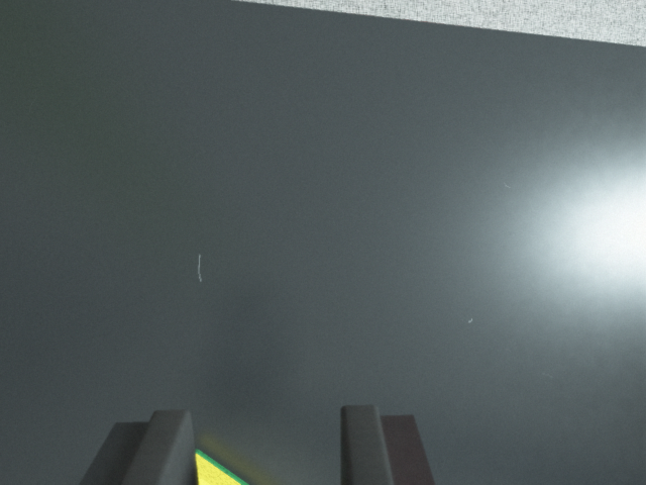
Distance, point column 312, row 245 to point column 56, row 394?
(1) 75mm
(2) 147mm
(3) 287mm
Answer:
2
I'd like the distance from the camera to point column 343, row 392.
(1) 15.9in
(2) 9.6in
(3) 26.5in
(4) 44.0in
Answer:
2
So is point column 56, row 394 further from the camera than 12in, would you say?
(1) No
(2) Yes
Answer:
1
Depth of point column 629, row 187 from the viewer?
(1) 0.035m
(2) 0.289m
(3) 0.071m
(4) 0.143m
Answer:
2
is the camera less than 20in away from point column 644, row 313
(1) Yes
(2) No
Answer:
1
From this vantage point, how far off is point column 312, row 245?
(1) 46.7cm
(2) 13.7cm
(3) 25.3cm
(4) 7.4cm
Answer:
3
